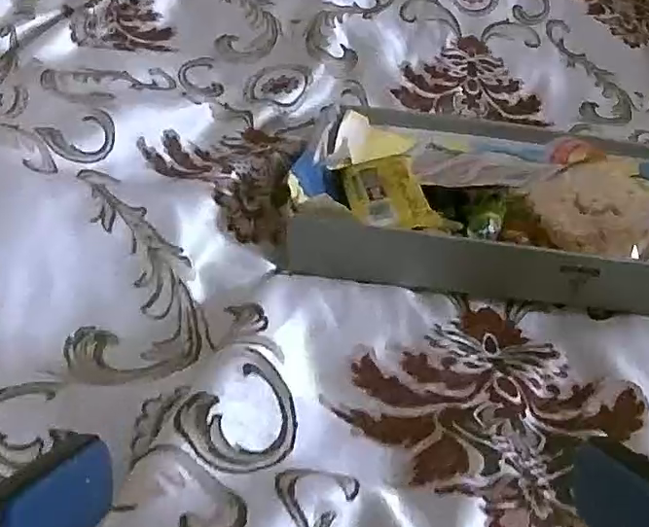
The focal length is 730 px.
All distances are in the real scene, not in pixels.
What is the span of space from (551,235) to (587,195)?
41mm

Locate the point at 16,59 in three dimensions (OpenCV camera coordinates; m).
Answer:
(-0.241, -0.158, 0.510)

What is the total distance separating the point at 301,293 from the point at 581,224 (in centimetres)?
18.6

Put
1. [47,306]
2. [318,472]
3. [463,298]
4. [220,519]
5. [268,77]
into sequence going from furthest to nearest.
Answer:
[268,77], [463,298], [47,306], [318,472], [220,519]

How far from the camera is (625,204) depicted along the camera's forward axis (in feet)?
1.433

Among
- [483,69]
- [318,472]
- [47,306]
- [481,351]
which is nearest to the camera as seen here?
[318,472]

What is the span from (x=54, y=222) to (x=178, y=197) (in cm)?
8.6

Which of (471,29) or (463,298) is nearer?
(463,298)

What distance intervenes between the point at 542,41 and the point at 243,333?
62.1 centimetres

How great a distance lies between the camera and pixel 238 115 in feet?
2.001

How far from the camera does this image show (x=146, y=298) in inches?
13.61

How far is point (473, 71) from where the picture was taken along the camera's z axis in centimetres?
74.4

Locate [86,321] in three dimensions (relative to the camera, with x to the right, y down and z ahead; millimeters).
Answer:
(-111, 27, 323)

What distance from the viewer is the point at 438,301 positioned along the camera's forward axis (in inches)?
16.09

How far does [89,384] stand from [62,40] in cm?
39.6

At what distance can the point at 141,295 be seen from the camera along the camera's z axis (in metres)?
0.346

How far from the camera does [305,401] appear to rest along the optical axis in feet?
0.971

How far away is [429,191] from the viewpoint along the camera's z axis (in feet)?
1.650

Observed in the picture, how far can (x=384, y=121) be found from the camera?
0.625 m

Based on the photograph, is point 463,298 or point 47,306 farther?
point 463,298

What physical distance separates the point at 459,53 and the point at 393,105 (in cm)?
12.5

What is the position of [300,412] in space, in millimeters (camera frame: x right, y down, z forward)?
(-10, 60, 287)

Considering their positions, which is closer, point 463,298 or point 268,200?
point 463,298
